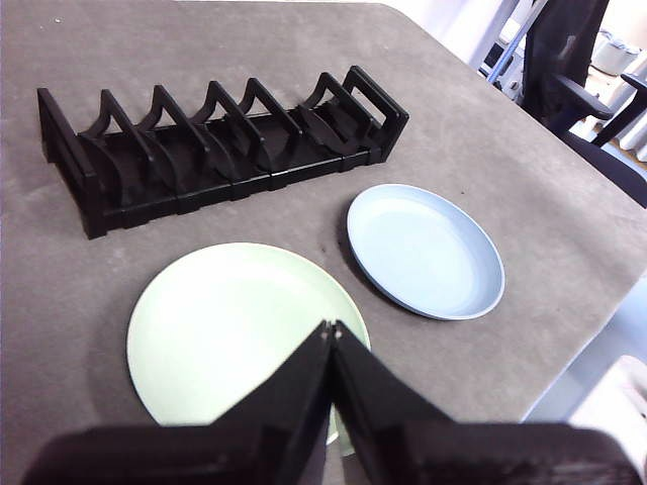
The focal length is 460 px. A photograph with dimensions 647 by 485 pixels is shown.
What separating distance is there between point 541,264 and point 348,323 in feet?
1.104

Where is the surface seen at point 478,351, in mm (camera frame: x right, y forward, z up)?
(156, 487, -114)

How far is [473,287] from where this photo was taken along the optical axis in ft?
1.792

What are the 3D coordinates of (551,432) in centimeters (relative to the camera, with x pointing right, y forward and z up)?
(2.7, 5.6, -2.3)

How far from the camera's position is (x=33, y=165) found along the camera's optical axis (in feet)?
1.466

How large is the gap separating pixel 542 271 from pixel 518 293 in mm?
73

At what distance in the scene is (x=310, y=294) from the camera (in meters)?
0.443

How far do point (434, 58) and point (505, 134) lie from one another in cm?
25.0

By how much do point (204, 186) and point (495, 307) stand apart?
0.356m

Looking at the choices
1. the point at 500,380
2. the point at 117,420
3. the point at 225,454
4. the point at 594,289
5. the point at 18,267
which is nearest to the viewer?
the point at 225,454

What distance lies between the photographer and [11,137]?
18.05 inches

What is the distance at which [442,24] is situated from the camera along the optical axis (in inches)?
51.98

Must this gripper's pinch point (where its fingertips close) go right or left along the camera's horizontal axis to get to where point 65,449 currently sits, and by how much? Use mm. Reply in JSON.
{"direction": "left", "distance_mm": 31}

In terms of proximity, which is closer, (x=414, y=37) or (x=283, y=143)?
(x=283, y=143)

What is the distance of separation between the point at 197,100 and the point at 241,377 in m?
0.384

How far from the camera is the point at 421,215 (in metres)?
0.602

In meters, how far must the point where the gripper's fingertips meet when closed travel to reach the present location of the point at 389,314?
0.354

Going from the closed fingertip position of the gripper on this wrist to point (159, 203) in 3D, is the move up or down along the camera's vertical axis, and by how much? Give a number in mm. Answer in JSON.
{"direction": "up", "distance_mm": 65}

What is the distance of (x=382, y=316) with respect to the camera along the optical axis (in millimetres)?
473

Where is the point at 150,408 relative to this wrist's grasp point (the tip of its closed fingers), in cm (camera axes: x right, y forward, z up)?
(-12.8, 19.2, -9.0)

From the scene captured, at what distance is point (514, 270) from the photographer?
0.598 m

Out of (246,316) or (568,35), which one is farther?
(568,35)

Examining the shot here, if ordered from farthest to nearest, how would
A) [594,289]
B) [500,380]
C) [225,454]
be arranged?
[594,289]
[500,380]
[225,454]

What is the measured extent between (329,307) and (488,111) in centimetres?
63.0

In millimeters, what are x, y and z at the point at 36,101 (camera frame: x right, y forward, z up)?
(-321, 502, 155)

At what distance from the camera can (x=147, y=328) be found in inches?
14.39

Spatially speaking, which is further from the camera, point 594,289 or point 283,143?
point 594,289
